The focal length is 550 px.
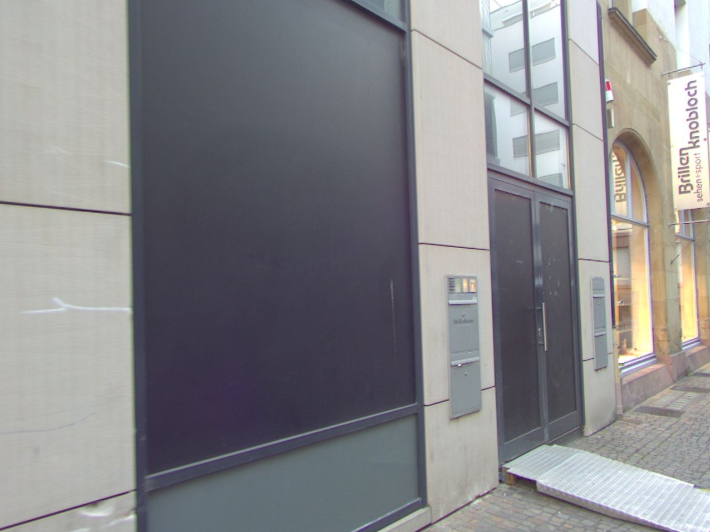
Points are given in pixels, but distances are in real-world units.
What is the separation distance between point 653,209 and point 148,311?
377 inches

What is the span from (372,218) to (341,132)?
50 centimetres

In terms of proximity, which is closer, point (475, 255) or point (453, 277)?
point (453, 277)

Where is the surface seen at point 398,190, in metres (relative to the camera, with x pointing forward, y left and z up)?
(3.55, -0.27, 0.46)

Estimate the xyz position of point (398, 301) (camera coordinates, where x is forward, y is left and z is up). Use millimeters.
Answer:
(3450, -255, -209)

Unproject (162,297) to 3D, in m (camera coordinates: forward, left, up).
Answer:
(2.15, 0.77, -0.12)

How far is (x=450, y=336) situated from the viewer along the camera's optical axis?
3804 mm

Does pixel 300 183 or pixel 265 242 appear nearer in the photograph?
pixel 265 242

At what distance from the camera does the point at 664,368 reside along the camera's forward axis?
891cm

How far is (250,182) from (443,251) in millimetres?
1664

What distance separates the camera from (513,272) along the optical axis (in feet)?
15.3

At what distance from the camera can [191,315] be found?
226cm

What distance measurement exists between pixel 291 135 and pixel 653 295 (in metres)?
8.63

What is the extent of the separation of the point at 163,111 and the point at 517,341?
3.56 meters

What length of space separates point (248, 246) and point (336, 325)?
0.70 m

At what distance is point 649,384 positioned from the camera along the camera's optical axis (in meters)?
8.12

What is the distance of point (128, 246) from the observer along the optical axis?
203 cm

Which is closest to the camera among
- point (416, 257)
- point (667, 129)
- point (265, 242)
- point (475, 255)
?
point (265, 242)

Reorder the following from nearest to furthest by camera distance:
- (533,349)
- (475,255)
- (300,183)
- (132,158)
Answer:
(132,158) < (300,183) < (475,255) < (533,349)

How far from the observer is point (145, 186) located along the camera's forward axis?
2121 millimetres

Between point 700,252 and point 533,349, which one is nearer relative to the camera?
point 533,349

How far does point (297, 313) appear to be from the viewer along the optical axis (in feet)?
8.98

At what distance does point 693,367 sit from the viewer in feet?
33.6
